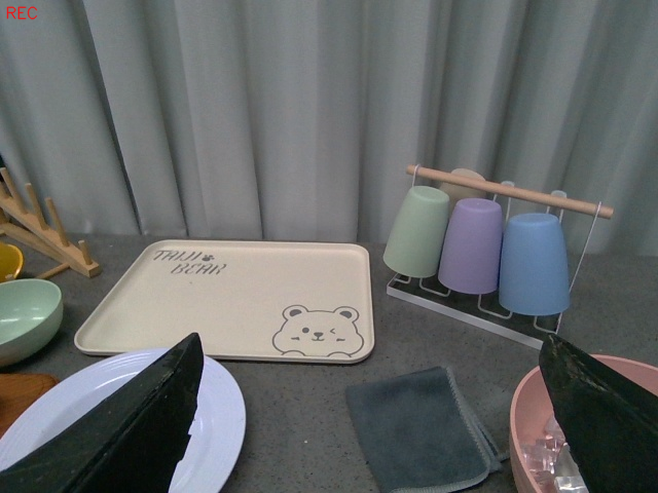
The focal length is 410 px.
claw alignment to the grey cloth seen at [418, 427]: Right: 77 mm, down: 278 mm.
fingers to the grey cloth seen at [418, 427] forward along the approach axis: 182 mm.
